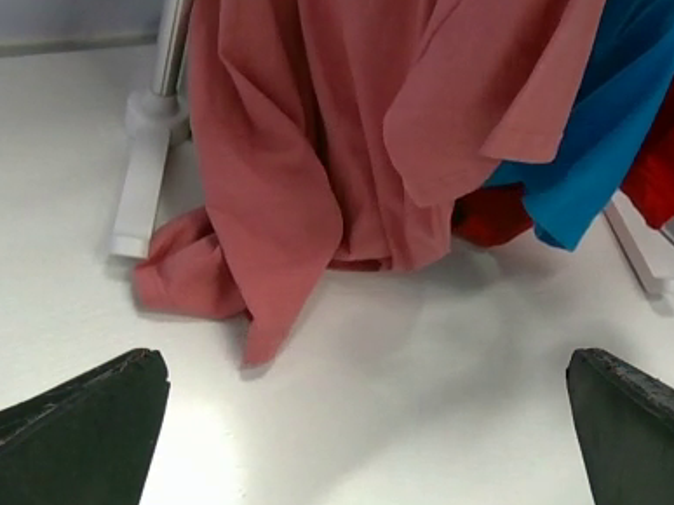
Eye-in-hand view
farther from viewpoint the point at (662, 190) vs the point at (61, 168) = the point at (61, 168)
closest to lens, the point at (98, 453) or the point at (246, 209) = the point at (98, 453)
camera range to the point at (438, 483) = 0.488 m
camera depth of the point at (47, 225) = 0.544 m
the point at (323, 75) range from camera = 0.562 m
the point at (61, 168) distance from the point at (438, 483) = 0.397 m
